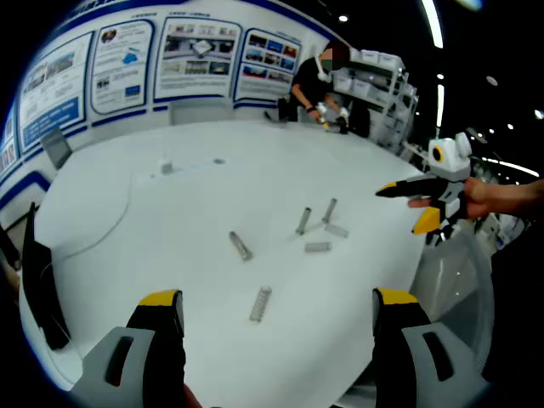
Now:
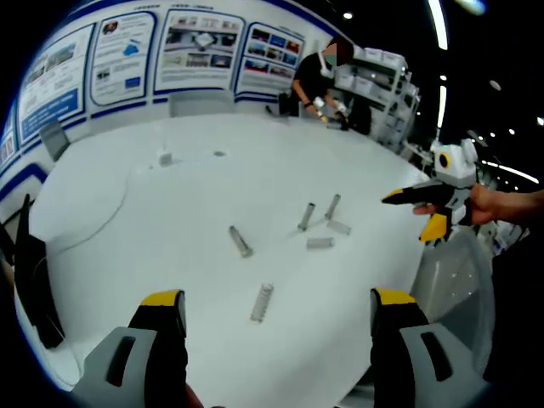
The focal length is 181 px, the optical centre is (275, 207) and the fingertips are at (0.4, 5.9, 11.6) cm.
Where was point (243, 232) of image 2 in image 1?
[242, 237]
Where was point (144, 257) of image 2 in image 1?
[146, 262]
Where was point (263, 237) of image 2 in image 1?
[262, 241]
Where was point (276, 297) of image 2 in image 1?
[275, 299]
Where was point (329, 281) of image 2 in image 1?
[327, 283]
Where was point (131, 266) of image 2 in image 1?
[133, 270]
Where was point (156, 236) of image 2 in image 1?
[158, 242]
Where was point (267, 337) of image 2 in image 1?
[266, 338]
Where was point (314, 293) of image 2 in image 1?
[312, 295]
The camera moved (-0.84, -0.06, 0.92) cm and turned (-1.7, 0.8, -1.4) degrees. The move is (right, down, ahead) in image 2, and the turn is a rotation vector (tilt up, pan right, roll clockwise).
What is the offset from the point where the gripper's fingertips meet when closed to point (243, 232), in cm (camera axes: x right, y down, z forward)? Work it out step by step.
Same point in image 1: (242, 237)
Lens distortion: small
Corrected for the turn = (242, 237) rotated by (1.7, -0.8, 1.4) degrees = (239, 231)
Shift in x = 239 - 243 = -4 px, too small to triangulate
Depth ~ 29.9 cm
Right of the camera = (x - centre x) * depth / focal length = (243 - 275) * 29.9 / 181 = -5.3 cm
Down from the camera = (y - centre y) * depth / focal length = (232 - 207) * 29.9 / 181 = 4.1 cm
From the fingertips = (right, down, depth) - fingertips = (-5.3, 4.1, 29.9) - (0.4, 5.9, 11.6) = (-5.7, -1.8, 18.3) cm
Would the fingertips close on that exact spot? no
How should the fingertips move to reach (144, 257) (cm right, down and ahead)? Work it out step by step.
Same point in image 1: (146, 262)
Lens distortion: too large to triangulate
Depth ~ 21.0 cm
Right of the camera ~ -19.4 cm
Down from the camera ~ 7.4 cm
From the fingertips = (right, down, depth) - fingertips = (-19.4, 7.4, 21.0) - (0.4, 5.9, 11.6) = (-19.8, 1.5, 9.4) cm
Would the fingertips close on that exact spot? no
